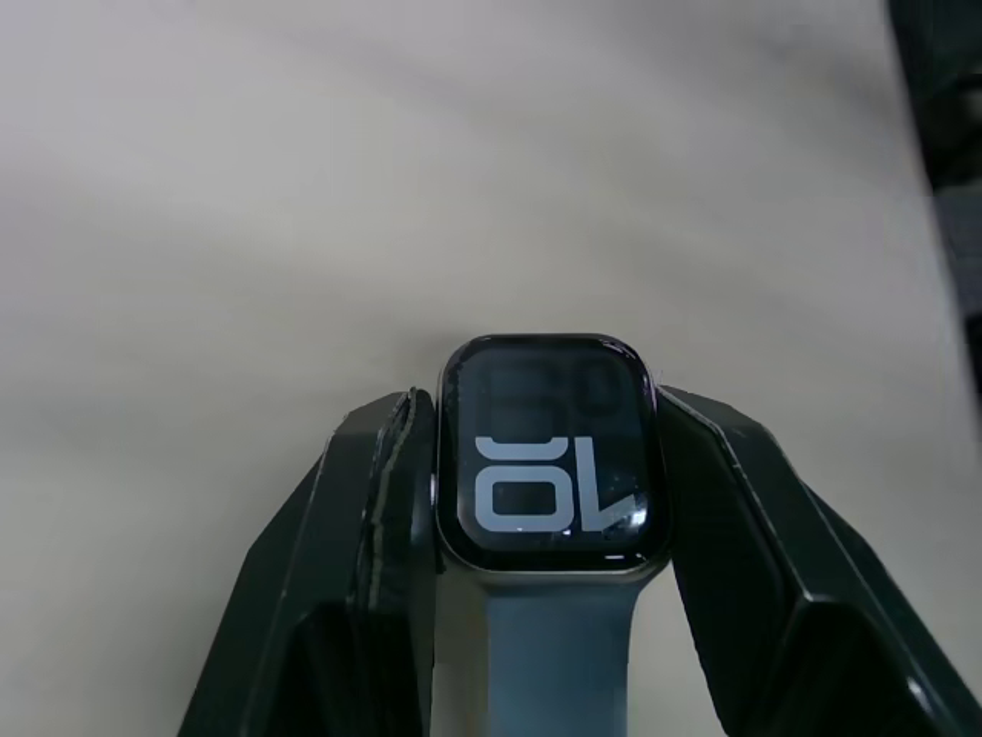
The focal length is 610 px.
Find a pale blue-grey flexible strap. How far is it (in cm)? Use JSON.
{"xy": [557, 644], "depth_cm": 8.5}
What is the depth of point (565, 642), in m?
0.085
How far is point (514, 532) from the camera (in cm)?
8.3
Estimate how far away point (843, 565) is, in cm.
5.9
